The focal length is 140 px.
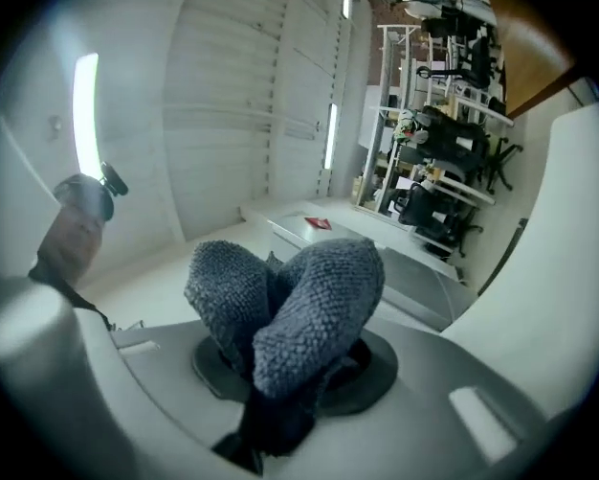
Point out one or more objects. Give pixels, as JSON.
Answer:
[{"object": "cloth", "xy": [311, 292]}]

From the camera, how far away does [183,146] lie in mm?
1133

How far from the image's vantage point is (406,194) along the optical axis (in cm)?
133.7

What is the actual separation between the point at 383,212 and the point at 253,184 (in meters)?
2.276

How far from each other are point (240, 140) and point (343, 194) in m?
2.479

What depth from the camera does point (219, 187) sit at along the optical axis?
1.673 m

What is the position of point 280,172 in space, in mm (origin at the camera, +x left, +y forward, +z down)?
(305, 2210, -1089)

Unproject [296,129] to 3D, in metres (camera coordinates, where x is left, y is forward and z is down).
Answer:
(0.059, 2.050, -1.826)

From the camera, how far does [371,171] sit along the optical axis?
236.7 cm

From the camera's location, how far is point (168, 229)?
4.407 feet

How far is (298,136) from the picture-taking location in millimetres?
2146

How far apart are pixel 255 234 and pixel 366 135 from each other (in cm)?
330.7

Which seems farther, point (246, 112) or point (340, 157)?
point (340, 157)

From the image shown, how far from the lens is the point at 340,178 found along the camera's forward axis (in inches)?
122.04

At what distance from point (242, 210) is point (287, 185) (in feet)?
2.993

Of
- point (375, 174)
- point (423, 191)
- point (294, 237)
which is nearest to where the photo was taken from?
point (294, 237)

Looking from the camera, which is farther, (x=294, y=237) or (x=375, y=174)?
(x=375, y=174)

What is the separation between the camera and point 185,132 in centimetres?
107.7
